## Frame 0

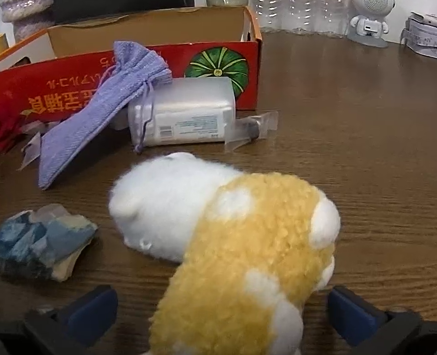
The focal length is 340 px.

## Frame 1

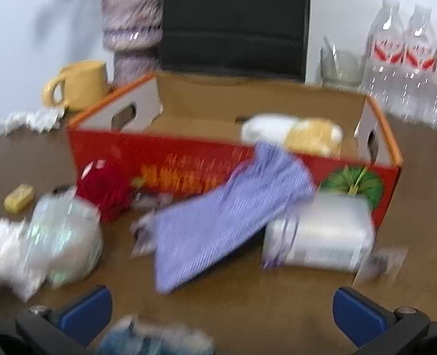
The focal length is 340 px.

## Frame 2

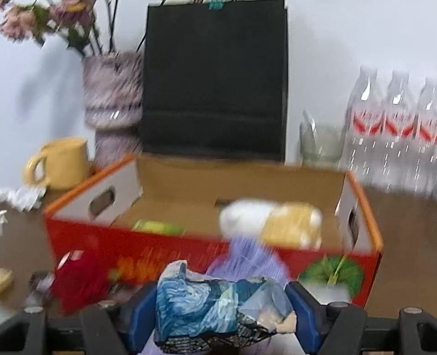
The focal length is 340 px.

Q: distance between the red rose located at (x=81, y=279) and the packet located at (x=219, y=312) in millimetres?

About 216mm

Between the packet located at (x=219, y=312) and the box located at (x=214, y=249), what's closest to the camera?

The packet

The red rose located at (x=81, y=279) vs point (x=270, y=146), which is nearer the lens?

The red rose located at (x=81, y=279)

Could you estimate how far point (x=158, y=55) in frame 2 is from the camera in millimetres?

About 572mm

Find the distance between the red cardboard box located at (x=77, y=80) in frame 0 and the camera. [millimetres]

About 305mm

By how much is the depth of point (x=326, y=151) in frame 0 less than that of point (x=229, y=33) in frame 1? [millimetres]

272mm

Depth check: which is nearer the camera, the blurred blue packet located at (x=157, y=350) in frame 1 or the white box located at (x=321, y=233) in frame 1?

The blurred blue packet

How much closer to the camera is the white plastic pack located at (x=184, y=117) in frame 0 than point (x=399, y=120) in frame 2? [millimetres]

275mm

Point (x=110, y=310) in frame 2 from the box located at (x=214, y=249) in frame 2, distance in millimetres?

About 194mm

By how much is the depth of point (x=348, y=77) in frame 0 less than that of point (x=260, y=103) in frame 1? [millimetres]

80mm

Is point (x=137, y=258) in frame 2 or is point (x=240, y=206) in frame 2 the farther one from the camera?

Point (x=240, y=206) in frame 2

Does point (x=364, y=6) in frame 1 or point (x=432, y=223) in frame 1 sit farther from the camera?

Point (x=364, y=6) in frame 1

